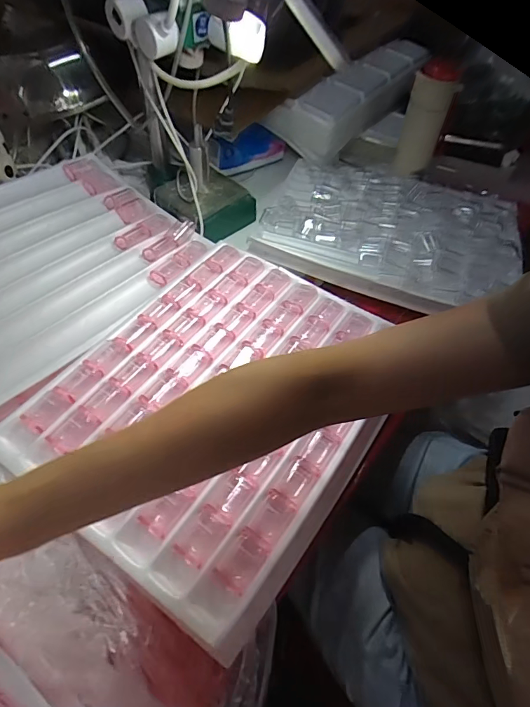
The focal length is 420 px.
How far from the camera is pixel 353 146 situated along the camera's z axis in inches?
31.36

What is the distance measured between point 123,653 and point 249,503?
0.15m

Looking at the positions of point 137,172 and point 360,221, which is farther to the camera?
point 137,172

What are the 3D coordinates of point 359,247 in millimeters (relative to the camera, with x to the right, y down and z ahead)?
(142, -159, 639)

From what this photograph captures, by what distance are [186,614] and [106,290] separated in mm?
403

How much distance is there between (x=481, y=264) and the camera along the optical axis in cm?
61.0

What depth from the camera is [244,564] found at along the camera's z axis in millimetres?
372

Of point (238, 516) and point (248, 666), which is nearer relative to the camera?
point (248, 666)

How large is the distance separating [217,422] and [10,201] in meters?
0.54

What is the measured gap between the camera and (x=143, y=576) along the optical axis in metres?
0.36

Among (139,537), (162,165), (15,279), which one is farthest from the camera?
(162,165)

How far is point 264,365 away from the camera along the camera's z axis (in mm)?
300

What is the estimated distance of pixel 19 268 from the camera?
56.3cm

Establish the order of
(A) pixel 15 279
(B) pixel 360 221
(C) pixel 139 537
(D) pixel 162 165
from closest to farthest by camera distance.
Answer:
(C) pixel 139 537 → (A) pixel 15 279 → (B) pixel 360 221 → (D) pixel 162 165

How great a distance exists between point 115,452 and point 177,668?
21.9 centimetres

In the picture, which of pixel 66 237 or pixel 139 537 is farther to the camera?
pixel 66 237

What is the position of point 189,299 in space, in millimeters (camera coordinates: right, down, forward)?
(-98, -71, 553)

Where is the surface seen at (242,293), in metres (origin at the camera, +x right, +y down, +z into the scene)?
(-0.030, -0.079, 0.558)

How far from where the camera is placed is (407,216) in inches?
26.56

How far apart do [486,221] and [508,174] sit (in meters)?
0.22

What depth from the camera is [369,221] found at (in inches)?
26.23

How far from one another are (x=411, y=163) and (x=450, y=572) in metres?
0.66

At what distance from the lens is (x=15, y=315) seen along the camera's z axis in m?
0.53
